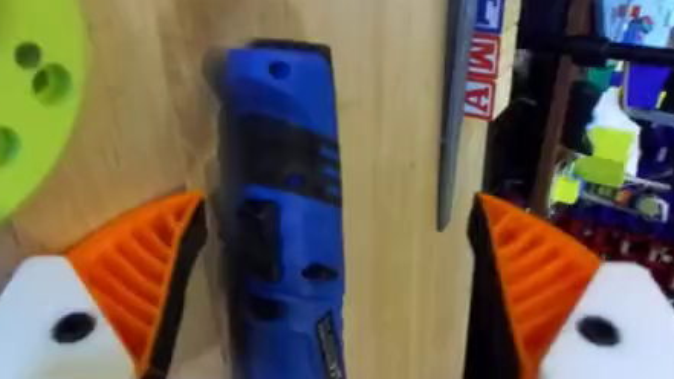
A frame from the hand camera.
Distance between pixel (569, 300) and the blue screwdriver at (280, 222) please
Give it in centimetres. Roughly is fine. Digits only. 10
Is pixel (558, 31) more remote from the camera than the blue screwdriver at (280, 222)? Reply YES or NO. YES
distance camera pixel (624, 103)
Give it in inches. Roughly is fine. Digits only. 63
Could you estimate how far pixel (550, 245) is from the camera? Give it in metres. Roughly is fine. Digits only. 0.18
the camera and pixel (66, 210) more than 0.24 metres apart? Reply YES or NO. NO
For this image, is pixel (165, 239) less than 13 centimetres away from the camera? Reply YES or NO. NO
